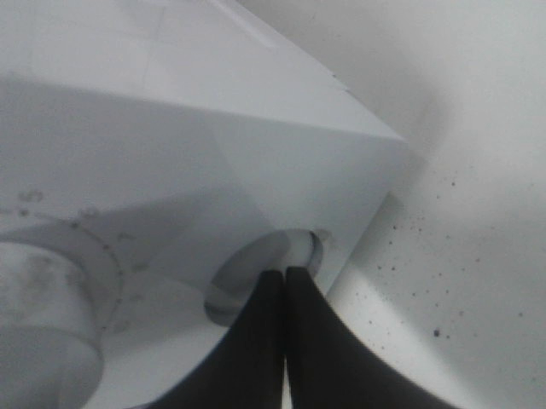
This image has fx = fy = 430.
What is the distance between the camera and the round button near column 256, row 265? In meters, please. Roughly 0.105 meters.
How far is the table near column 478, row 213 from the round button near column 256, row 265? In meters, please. Roughly 0.063 meters.
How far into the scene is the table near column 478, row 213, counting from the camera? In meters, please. Roughly 0.118 meters.
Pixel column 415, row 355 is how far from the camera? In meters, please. Roughly 0.132 meters.
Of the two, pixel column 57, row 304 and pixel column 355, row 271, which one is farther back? Pixel column 355, row 271.
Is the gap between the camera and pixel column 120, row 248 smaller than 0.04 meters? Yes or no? No.
